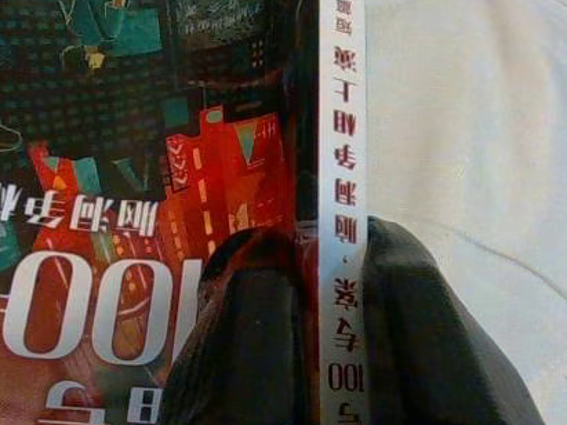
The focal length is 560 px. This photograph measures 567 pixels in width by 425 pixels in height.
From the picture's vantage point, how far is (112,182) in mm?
126

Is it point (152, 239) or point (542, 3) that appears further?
point (542, 3)

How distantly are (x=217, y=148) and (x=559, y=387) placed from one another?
11.1cm

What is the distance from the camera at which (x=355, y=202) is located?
0.077 meters

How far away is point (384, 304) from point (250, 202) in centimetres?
6.1

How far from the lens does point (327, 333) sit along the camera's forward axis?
0.071 metres

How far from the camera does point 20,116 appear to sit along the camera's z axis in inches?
4.86

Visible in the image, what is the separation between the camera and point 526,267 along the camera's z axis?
0.531ft

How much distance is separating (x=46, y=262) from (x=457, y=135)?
4.71 inches

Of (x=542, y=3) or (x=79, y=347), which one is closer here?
(x=79, y=347)

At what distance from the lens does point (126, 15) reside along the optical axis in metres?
0.133

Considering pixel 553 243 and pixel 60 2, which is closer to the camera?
pixel 60 2

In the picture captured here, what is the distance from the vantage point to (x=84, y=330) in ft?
0.386

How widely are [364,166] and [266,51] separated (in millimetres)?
66

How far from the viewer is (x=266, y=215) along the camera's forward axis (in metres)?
0.120

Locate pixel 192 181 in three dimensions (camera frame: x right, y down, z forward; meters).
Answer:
(-0.021, -0.007, 0.127)

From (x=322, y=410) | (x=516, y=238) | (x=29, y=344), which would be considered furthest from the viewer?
(x=516, y=238)

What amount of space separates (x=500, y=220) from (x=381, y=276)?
10.7 cm

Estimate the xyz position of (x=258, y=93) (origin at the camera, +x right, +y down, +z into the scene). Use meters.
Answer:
(-0.006, -0.028, 0.131)

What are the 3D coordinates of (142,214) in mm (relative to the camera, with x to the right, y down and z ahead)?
(-32, 0, 126)

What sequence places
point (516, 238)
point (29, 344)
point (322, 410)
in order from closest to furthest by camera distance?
1. point (322, 410)
2. point (29, 344)
3. point (516, 238)

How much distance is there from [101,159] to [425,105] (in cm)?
9.6

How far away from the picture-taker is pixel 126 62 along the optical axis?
13.1 centimetres
